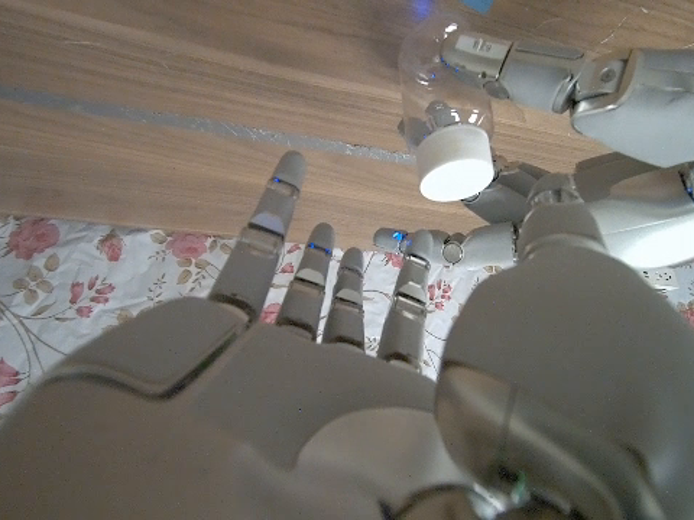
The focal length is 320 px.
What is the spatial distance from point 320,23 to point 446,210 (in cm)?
30.0

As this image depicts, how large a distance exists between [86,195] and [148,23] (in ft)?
0.989

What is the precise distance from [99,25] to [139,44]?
24mm

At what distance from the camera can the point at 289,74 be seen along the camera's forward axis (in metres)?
0.284

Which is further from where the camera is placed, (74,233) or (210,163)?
(74,233)

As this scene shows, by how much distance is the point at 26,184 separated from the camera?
44.6 centimetres

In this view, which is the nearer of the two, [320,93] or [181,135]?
[320,93]

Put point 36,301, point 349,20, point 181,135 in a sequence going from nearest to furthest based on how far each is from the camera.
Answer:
point 349,20 < point 181,135 < point 36,301

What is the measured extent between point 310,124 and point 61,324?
46.0 cm

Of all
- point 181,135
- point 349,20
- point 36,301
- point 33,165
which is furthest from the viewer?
point 36,301

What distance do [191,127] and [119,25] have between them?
0.097m

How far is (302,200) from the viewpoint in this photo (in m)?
0.459

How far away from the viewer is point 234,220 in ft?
1.698

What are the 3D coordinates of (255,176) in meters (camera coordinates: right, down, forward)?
(-0.112, -0.095, 0.417)

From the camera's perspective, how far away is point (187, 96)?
1.017ft

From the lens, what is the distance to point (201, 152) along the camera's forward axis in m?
0.378

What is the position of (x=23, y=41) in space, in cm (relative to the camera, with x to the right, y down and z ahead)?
(-24.1, -15.2, 27.2)

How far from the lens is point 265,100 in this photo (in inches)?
12.20

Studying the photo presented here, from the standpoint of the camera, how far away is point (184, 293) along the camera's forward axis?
549 millimetres

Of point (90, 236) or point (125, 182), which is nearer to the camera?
point (125, 182)

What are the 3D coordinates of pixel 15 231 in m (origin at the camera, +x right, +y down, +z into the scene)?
(-0.484, -0.037, 0.524)

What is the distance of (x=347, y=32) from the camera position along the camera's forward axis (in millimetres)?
249

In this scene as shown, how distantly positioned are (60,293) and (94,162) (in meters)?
0.228
